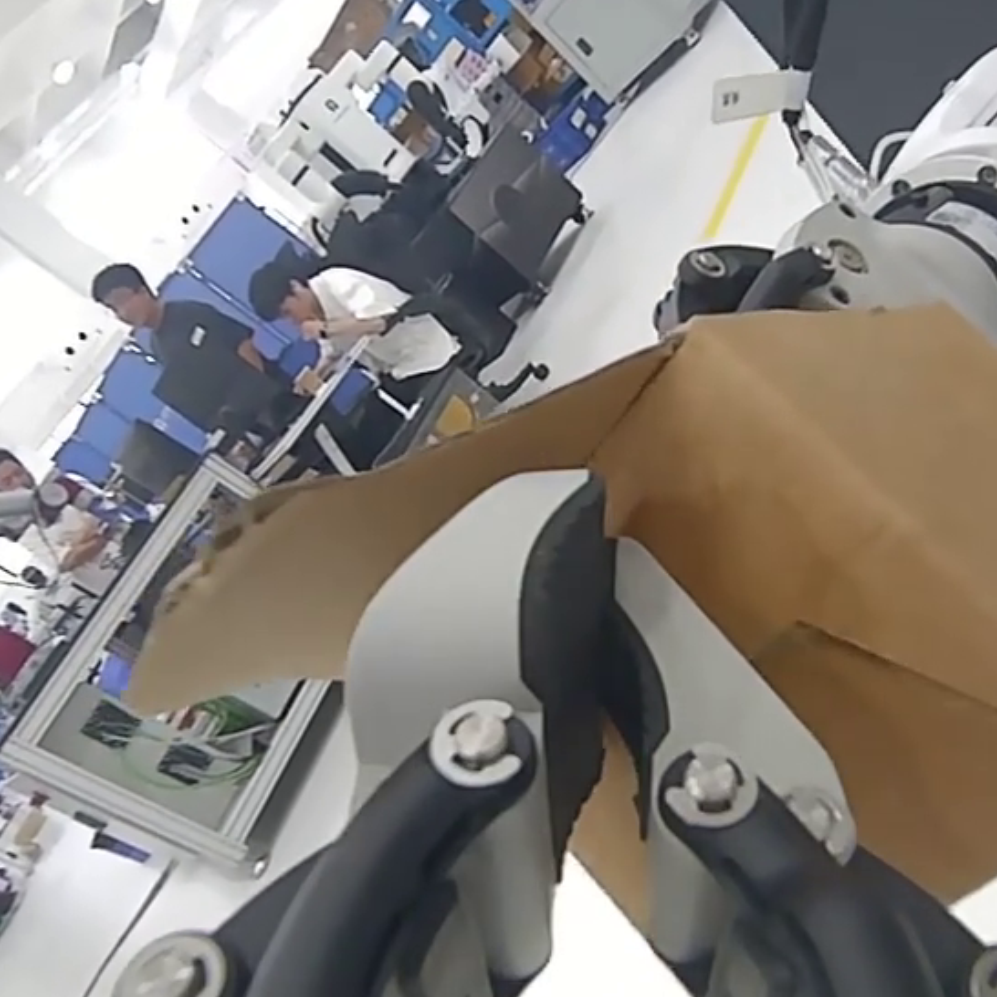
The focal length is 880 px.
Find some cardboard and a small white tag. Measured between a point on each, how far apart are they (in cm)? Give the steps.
Cardboard: at (864, 493), depth ≈ 11.2 cm
Small white tag: at (742, 99), depth ≈ 23.8 cm
Gap in the image plane ≈ 11.7 cm
Depth gap = 23.8 - 11.2 = 12.6 cm
Distance = sqrt(gap in the image plane^2 + depth gap^2) = sqrt(11.7^2 + 12.6^2) = 17.2 cm
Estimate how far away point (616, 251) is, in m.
3.936
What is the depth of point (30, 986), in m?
4.215
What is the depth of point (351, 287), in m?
3.294
